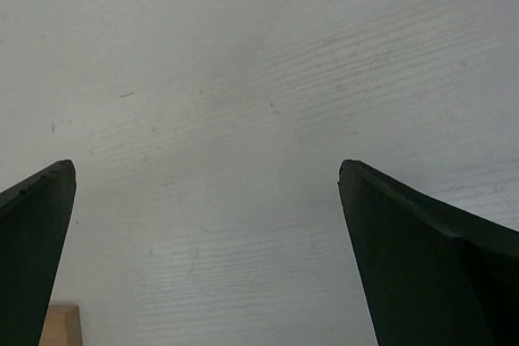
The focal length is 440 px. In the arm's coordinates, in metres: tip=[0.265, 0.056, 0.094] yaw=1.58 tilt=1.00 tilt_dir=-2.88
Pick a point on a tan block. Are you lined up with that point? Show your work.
Tan block: at (61, 343)
Going straight down, the gripper lands at: (279, 153)
Offset right in the image ≈ -0.139 m
Offset up in the image ≈ -0.121 m
Image right, in the arm's axes = (cos(yaw), sin(yaw)) = (cos(1.58), sin(1.58)) = (-0.009, 1.000)
Image up, in the arm's axes = (-sin(yaw), cos(yaw)) = (-1.000, -0.009)
Move = offset right · image right + offset up · image up = -0.139 · (-0.009, 1.000) + (-0.121) · (-1.000, -0.009) = (0.122, -0.138) m
Target = tip + move = (0.265, 0.056) + (0.122, -0.138) = (0.387, -0.082) m
Distance to move = √(0.122² + (-0.138)²) = 0.184 m
Lined up (within 0.02 m)? 0.184 ≥ 0.02, so no
